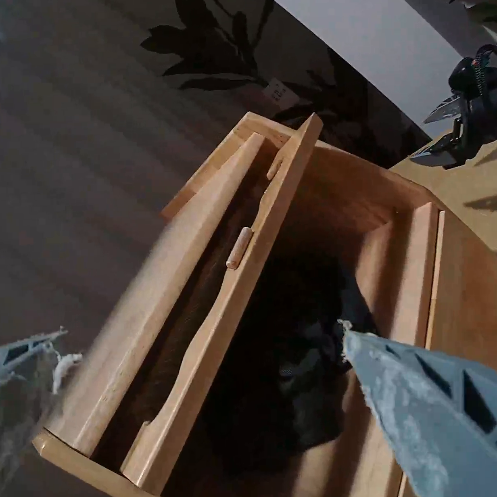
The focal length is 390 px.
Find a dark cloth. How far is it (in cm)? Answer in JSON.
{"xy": [276, 395], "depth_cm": 37.7}
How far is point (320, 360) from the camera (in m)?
0.373
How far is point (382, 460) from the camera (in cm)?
28.4
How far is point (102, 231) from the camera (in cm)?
120.4
